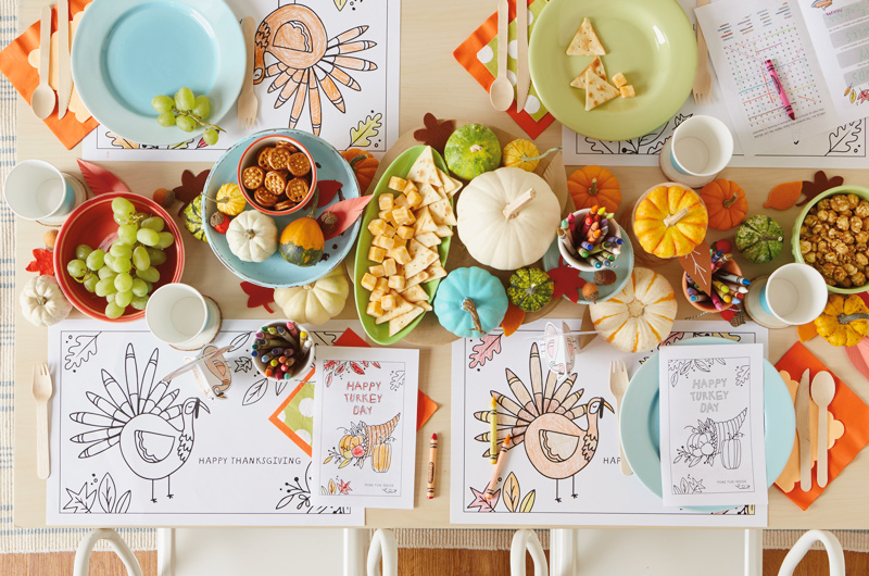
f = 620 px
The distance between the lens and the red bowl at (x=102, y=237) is eighty-five centimetres.
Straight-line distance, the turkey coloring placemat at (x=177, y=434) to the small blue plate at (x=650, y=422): sixty-four centimetres.
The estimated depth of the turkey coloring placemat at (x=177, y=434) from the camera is eighty-five centimetres.
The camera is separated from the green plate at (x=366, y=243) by eighty-two centimetres.
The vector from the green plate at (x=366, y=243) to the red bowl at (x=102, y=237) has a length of thirty-six centimetres.
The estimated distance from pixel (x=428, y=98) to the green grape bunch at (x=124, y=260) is forty-six centimetres.
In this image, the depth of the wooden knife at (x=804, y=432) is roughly eighty-four centimetres.
